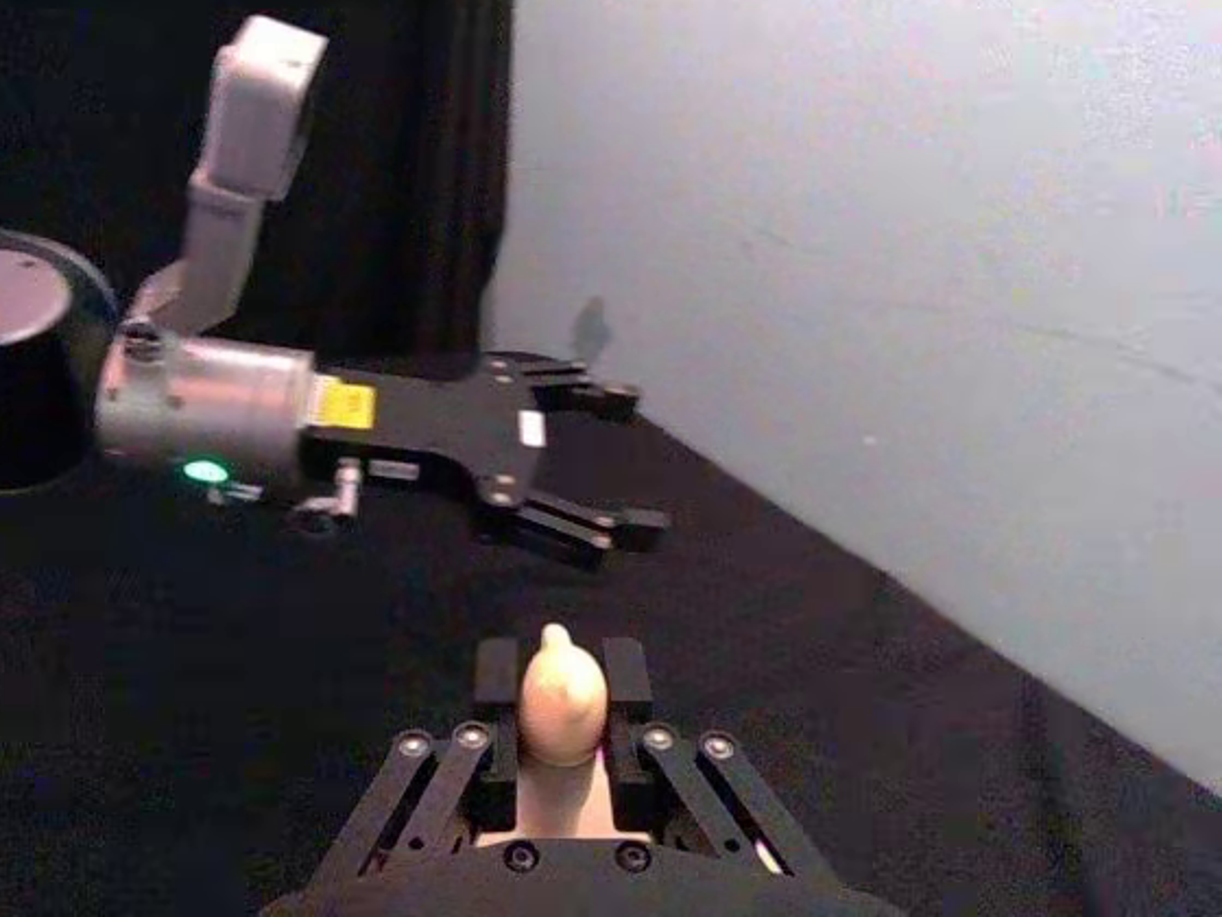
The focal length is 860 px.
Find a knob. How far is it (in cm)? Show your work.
Pixel: (561, 695)
Edges: (519, 689), (608, 704)
Span in pixels = √((608 - 519)² + (704 - 689)²) = 90 px
Actual span ≈ 1.5 cm
Depth = focal length × actual span / span in pixels = 860 × 1.5 / 90 = 14.3 cm
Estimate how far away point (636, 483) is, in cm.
63.8
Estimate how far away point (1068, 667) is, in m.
0.454
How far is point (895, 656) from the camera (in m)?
0.464
